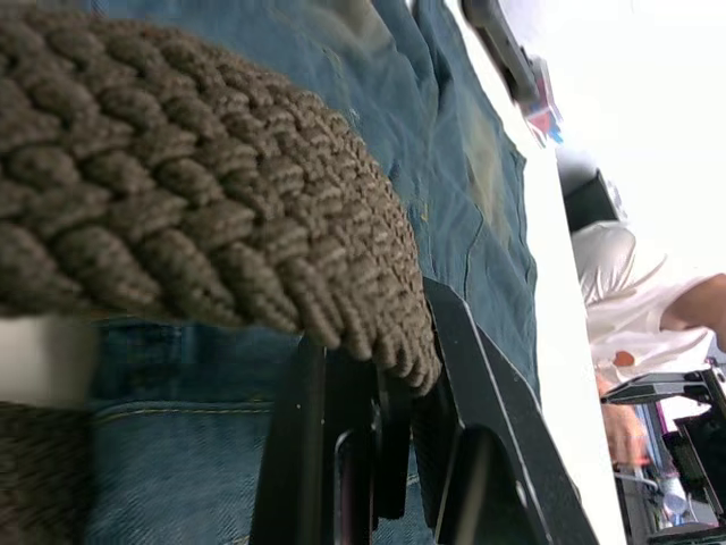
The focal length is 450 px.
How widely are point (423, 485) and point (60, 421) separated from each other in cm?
9.6

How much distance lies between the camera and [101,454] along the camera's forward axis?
11.3 cm

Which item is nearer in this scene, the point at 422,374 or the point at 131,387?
the point at 422,374

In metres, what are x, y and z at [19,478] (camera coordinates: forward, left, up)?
(0.103, 0.080, -0.048)

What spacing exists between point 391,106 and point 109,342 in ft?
0.718

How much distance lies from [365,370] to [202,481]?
0.083m

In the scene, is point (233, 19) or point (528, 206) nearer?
point (233, 19)

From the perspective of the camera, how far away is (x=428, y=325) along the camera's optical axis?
68 mm

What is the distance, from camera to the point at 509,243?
428 millimetres

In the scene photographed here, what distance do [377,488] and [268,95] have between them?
57 mm

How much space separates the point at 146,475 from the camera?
0.376 feet

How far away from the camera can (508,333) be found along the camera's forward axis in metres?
0.363

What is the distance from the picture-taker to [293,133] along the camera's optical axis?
6.1cm

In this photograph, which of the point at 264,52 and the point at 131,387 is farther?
the point at 264,52

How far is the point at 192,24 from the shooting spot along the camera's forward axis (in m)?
0.173

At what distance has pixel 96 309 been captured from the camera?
4.5 centimetres

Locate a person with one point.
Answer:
[635,329]

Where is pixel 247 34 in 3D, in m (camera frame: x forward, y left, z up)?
(0.195, 0.051, 0.104)
